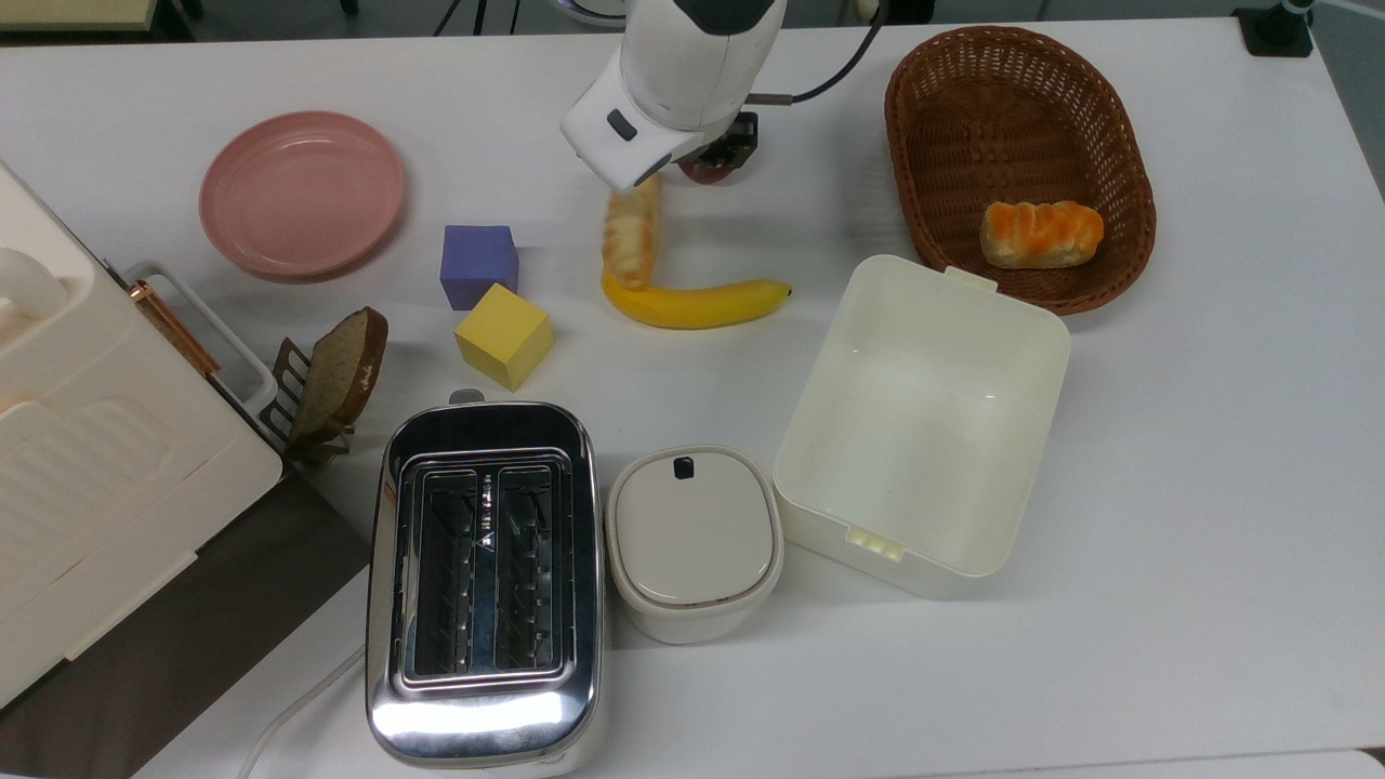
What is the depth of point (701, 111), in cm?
59.9
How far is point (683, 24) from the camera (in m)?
0.499
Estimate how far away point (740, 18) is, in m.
0.497
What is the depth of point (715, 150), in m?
0.792
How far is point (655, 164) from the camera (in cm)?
63.8
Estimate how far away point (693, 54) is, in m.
0.518
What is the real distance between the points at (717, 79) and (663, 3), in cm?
6.1
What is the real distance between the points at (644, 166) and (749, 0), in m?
0.155
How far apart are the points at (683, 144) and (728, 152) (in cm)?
16.6
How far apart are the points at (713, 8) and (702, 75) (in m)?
0.050
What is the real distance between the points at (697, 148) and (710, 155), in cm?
10.5
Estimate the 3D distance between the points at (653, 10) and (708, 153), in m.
0.270
